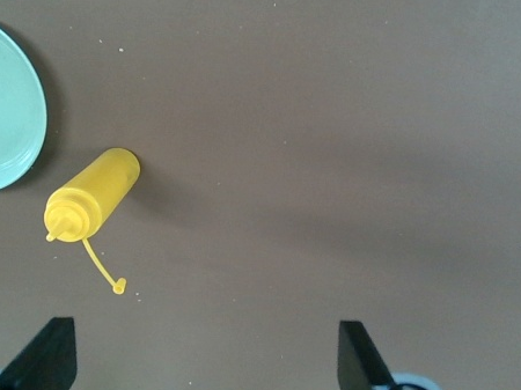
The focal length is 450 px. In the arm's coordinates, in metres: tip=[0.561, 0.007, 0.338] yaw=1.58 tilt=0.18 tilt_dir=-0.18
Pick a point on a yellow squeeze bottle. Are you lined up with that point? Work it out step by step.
Yellow squeeze bottle: at (80, 206)
Spot straight below the gripper: (238, 133)
Gap right in the image ≈ -0.124 m
Gap up in the image ≈ -0.029 m
Image right, in the arm's axes = (cos(yaw), sin(yaw)) = (cos(1.58), sin(1.58)) = (-0.009, 1.000)
Image up, in the arm's axes = (-sin(yaw), cos(yaw)) = (-1.000, -0.009)
Move = gap right × image right + gap up × image up = -0.124 × (-0.009, 1.000) + (-0.029) × (-1.000, -0.009) = (0.030, -0.124) m
Target = tip + move = (0.561, 0.007) + (0.030, -0.124) = (0.591, -0.117) m
Distance to move = √(0.030² + (-0.124)²) = 0.128 m
Lined up (within 0.02 m)? 0.128 ≥ 0.02, so no
